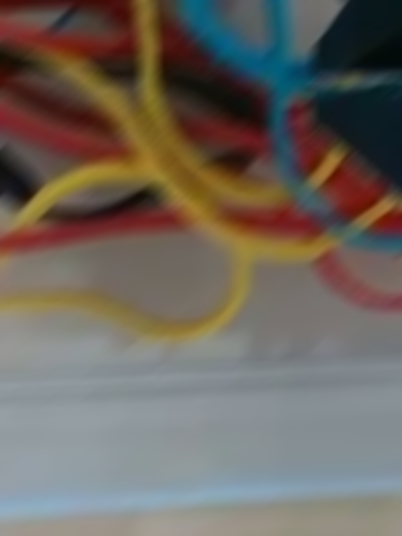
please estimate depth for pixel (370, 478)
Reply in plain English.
The depth is 14.3 centimeters.
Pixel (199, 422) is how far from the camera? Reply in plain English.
Roughly 14.1 centimeters.
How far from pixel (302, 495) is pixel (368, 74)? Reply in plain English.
About 8.0 centimeters apart.
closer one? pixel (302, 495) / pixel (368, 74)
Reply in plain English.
That's pixel (368, 74).
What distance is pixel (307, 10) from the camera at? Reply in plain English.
14.4 centimeters or so.
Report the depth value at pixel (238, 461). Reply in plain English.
14.1 centimeters or so.
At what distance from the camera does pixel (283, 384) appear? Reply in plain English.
It's roughly 14.2 centimeters from the lens.
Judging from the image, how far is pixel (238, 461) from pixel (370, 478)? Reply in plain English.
2.4 centimeters or so.
